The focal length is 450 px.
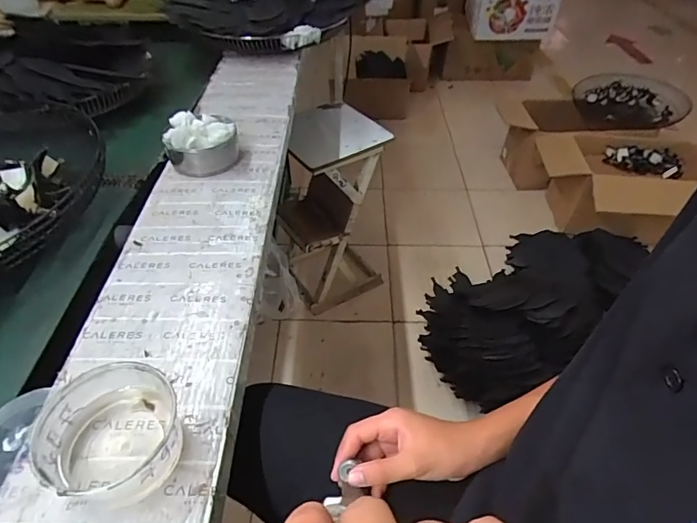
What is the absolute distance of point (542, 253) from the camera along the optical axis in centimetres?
169.8

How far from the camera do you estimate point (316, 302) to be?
5.365 feet

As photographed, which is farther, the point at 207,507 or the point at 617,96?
the point at 617,96

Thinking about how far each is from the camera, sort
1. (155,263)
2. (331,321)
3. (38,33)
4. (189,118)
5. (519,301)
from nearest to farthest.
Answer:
(155,263) → (189,118) → (38,33) → (519,301) → (331,321)

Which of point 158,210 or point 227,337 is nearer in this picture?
point 227,337

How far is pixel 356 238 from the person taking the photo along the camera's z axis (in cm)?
190.3

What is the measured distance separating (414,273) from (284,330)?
0.610 metres

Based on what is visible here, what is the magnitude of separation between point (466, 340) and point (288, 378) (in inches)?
22.41

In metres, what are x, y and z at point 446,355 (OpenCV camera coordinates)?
(0.293, 0.279, 1.335)

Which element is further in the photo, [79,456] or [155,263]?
[155,263]

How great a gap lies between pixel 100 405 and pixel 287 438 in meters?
0.199

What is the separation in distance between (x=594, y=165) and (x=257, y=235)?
178.9 cm

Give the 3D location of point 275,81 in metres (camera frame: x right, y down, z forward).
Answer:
(-0.166, -0.409, 1.018)

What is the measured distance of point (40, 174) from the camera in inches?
27.32

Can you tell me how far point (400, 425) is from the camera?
16.93 inches

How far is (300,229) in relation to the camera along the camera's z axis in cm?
175.4

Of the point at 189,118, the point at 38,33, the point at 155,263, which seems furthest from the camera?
the point at 38,33

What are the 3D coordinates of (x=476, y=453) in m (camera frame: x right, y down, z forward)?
(0.119, 0.178, 0.417)

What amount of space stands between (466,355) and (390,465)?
0.958 meters

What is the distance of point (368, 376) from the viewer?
1477 mm

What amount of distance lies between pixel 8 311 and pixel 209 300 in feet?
0.886

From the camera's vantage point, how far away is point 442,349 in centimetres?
135.8

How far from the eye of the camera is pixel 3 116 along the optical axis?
90.9 centimetres
